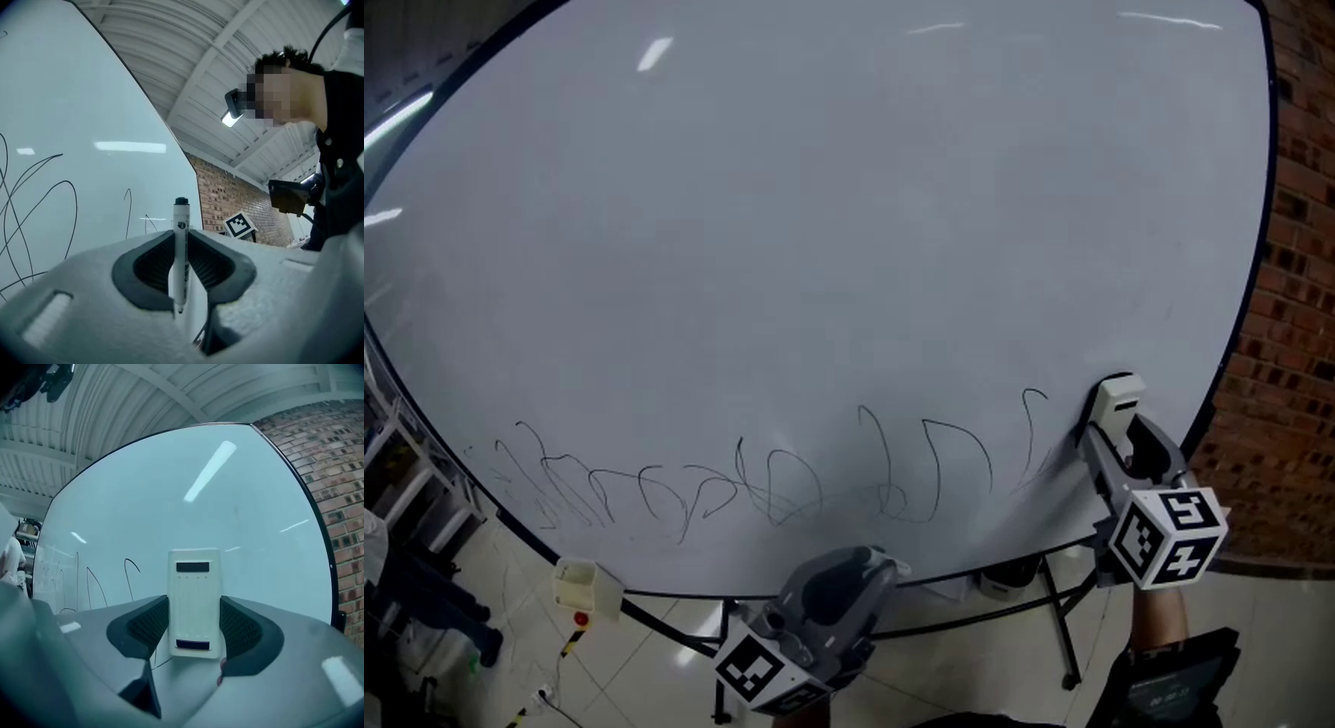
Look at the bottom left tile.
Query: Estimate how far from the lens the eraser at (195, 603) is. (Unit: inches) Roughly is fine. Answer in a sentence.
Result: The distance from the camera to the eraser at (195, 603) is 4 in.
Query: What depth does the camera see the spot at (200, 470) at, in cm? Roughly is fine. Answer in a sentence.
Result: The camera sees the spot at (200, 470) at a depth of 18 cm.
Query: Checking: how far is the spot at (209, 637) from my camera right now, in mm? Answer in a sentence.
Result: The distance between the lens and the spot at (209, 637) is 77 mm.
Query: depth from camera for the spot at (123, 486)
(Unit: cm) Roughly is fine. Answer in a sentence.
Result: Seen from the camera, the spot at (123, 486) lies at a depth of 22 cm.
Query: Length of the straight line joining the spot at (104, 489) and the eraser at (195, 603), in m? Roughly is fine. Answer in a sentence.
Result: The straight-line distance between the spot at (104, 489) and the eraser at (195, 603) is 0.33 m.
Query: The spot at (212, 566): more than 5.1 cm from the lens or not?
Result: yes
